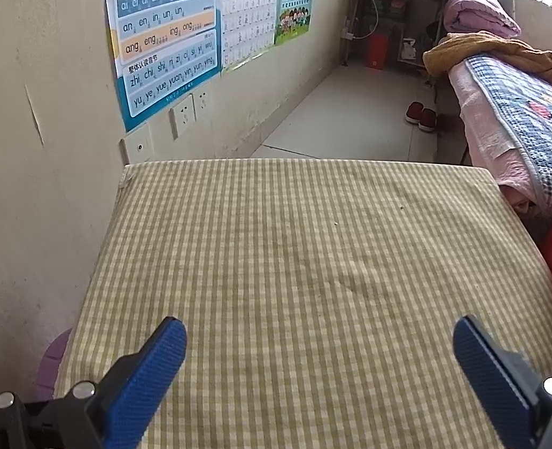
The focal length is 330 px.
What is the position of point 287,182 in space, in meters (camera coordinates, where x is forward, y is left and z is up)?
(0.419, -0.015, 0.054)

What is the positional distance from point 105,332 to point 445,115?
151.8 cm

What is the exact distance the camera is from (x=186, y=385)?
0.236m

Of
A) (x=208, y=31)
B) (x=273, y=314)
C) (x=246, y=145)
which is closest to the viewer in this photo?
(x=273, y=314)

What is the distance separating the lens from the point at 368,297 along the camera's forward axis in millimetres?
297

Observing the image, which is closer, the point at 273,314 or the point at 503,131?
the point at 273,314

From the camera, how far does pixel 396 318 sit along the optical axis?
27.9 centimetres

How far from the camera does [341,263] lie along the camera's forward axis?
1.066 ft

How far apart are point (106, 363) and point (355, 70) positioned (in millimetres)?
2262

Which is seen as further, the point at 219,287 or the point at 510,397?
the point at 219,287

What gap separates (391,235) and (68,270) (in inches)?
23.74

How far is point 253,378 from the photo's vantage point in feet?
0.798

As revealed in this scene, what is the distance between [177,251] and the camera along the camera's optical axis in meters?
0.335

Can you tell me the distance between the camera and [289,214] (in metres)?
0.375

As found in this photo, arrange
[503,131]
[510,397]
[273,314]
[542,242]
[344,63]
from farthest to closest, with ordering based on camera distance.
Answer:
[344,63] > [503,131] > [542,242] > [273,314] > [510,397]

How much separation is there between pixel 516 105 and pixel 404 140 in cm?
79.5

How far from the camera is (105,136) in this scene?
0.582m

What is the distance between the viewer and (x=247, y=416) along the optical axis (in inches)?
8.63

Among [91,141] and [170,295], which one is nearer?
[170,295]

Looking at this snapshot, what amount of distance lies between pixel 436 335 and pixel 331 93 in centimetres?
169.5

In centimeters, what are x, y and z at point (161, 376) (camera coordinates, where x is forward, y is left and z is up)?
(9.1, 3.7, -4.7)

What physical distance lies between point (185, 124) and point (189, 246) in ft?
1.917

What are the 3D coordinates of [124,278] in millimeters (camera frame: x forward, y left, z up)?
(311, 157, -54)
